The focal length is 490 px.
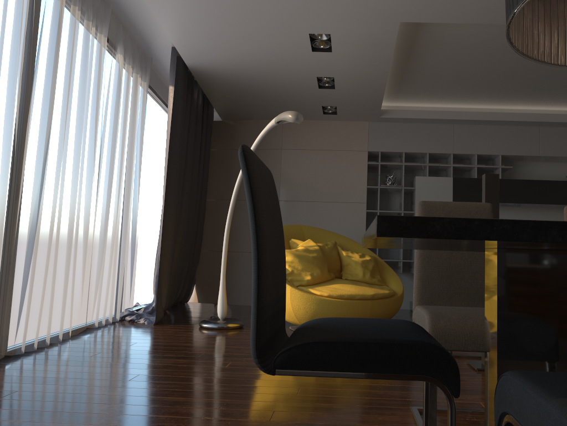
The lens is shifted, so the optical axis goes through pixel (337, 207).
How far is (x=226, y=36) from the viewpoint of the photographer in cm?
413

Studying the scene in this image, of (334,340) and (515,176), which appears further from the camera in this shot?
(515,176)

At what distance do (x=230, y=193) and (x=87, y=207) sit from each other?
113 inches

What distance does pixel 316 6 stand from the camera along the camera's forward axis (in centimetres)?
358

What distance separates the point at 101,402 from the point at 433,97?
503 cm

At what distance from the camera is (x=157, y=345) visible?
351 centimetres

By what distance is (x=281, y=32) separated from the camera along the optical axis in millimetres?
4012

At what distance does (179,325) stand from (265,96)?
2.72m

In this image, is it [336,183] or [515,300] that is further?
[336,183]

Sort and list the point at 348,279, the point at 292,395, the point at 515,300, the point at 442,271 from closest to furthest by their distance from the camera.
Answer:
the point at 515,300, the point at 442,271, the point at 292,395, the point at 348,279

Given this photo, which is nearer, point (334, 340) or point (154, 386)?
point (334, 340)

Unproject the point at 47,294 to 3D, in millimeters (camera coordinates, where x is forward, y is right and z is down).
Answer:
(3309, -1965, 588)

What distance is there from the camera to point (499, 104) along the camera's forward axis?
20.5 feet

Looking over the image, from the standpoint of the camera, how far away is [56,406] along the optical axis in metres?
2.10

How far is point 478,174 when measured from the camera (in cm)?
681

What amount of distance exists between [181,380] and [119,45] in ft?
10.3

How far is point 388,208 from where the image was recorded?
679 centimetres

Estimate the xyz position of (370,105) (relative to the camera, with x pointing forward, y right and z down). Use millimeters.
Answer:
(5842, 398, -1234)

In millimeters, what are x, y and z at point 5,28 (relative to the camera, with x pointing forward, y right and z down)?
(2697, -1836, -992)

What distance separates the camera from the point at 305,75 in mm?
4943

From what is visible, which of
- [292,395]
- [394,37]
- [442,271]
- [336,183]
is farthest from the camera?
[336,183]

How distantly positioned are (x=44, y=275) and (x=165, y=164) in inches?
68.0

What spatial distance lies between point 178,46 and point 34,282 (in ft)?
7.63
